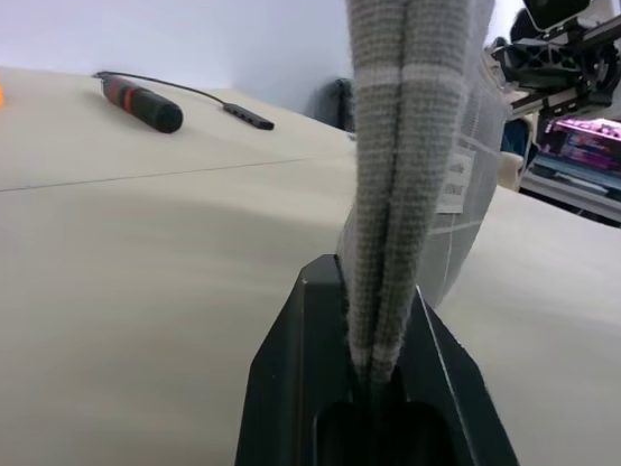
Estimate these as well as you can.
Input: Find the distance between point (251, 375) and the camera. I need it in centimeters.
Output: Its depth is about 6.1 cm.
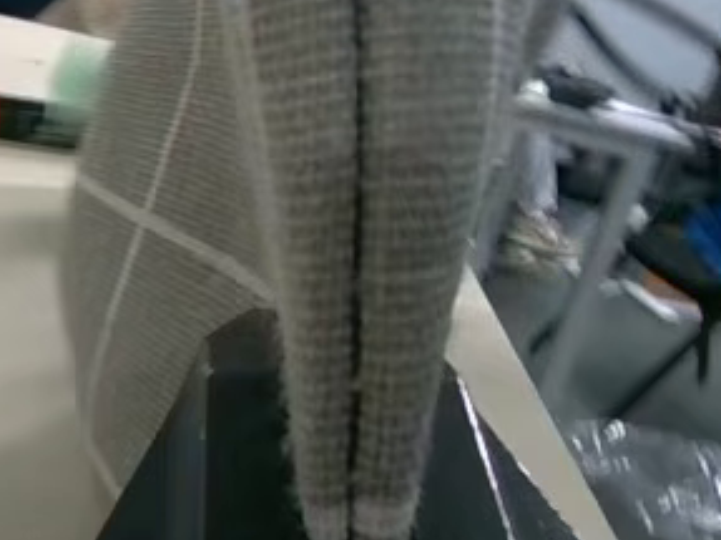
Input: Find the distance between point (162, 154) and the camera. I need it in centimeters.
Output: Its depth is about 12.5 cm.
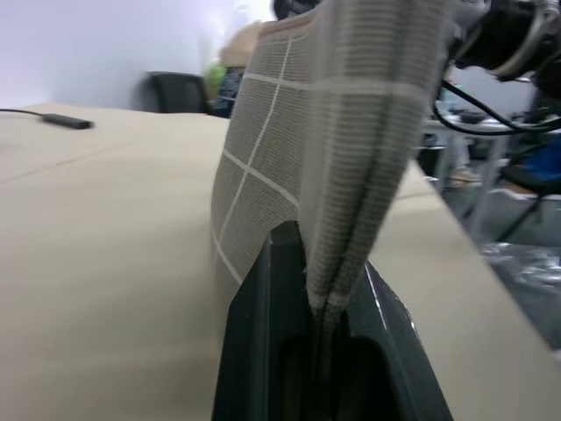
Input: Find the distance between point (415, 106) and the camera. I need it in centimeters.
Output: Its depth is about 6.6 cm.
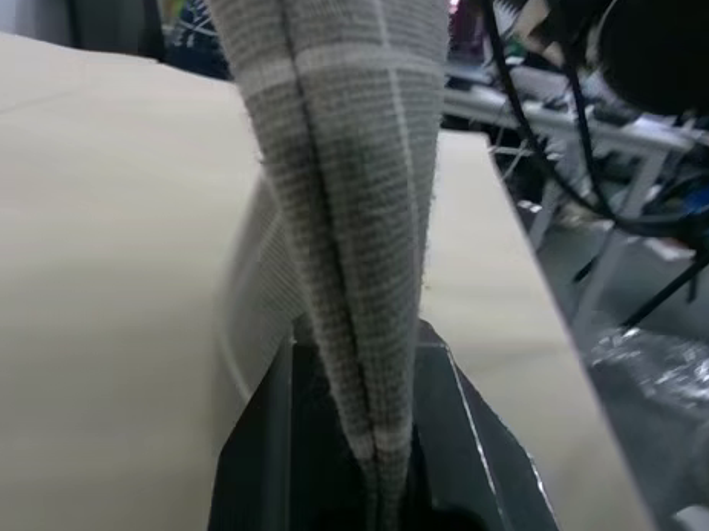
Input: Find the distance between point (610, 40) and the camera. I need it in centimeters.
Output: Its depth is about 25.9 cm.
